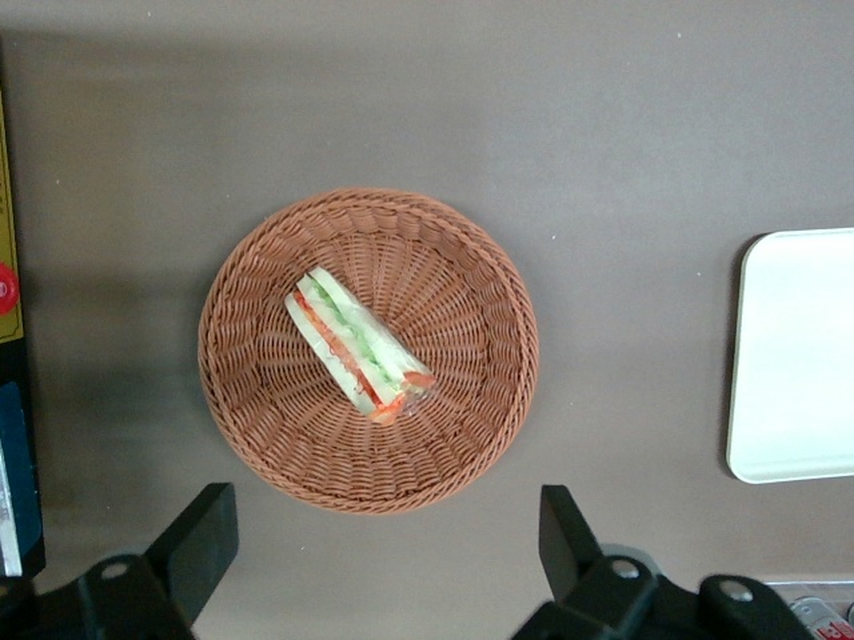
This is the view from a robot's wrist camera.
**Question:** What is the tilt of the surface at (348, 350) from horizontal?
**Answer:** 41 degrees

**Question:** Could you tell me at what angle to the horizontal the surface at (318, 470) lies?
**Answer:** 56 degrees

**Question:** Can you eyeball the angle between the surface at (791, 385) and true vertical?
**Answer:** 89 degrees

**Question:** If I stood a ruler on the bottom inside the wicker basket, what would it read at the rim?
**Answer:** 4.3 centimetres

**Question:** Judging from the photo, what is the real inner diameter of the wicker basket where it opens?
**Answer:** 27.5 centimetres

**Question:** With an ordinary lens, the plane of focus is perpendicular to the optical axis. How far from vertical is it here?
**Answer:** 78 degrees

